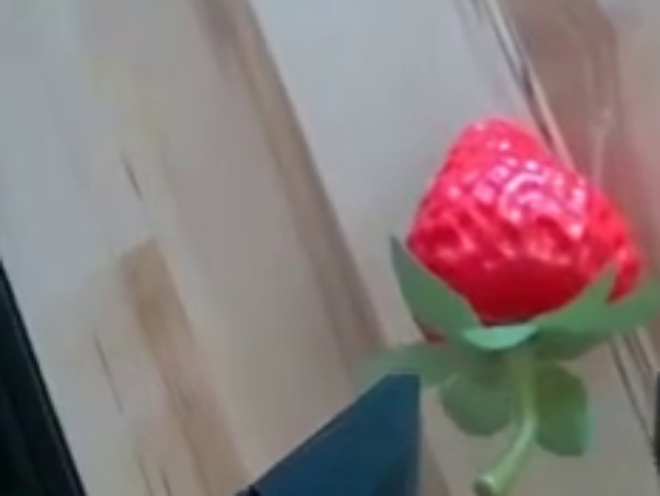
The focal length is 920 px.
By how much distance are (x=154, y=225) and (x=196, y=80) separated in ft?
0.099

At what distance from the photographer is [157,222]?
0.185 metres

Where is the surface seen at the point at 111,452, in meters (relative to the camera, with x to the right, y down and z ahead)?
(-0.045, 0.043, 0.202)

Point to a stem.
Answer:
(522, 409)

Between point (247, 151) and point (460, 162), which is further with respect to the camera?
point (247, 151)

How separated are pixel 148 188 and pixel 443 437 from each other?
3.05 inches

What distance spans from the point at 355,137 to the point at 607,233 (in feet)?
0.164

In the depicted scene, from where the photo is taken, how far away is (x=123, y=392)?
0.198m

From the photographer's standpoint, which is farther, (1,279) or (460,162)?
(1,279)

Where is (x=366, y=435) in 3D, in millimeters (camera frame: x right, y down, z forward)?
(4, 17, 86)

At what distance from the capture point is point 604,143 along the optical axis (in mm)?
126

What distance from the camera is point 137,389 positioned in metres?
0.194

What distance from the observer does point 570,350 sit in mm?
125

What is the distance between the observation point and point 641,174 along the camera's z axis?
0.404 feet

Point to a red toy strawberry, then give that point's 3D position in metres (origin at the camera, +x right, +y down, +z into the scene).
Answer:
(516, 225), at (0.025, -0.003, 0.118)

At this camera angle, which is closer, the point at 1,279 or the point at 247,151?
the point at 247,151

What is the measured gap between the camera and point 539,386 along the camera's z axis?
5.15 inches

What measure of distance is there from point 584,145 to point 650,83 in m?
0.013

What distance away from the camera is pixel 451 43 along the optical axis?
0.140 meters
